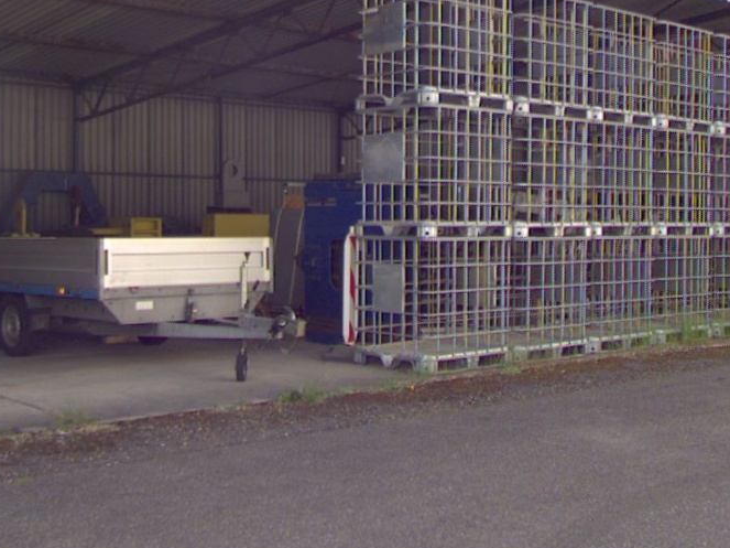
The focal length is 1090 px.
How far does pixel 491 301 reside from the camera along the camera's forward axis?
33.8 ft

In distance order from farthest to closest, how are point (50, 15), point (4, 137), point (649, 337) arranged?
1. point (4, 137)
2. point (50, 15)
3. point (649, 337)

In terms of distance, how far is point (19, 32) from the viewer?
18.7m

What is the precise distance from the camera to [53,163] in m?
22.5

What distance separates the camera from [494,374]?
9665mm

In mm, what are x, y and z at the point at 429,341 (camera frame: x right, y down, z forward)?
(611, 615, 10692)

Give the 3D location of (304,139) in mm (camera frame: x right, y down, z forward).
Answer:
(-1528, -3253, 27138)

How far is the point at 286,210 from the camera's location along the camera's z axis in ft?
46.6

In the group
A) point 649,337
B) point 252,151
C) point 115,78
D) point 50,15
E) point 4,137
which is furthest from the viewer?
point 252,151

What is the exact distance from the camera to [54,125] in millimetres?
22440

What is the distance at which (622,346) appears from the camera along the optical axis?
11479 millimetres

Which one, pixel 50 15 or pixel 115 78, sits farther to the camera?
pixel 115 78

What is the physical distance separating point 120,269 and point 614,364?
4718 mm

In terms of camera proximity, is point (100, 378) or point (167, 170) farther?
point (167, 170)

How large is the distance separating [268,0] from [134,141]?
676 centimetres

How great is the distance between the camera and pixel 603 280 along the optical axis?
40.9ft

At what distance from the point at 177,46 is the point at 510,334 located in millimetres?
10792

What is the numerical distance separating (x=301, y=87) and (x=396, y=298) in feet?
54.8

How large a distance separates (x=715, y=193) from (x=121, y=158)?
44.2ft

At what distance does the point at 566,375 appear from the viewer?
985 centimetres

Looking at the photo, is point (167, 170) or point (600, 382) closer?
point (600, 382)

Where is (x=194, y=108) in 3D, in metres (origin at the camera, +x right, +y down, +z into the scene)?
(-3.95, -3.67, 24.89)

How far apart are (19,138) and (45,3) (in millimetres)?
5128
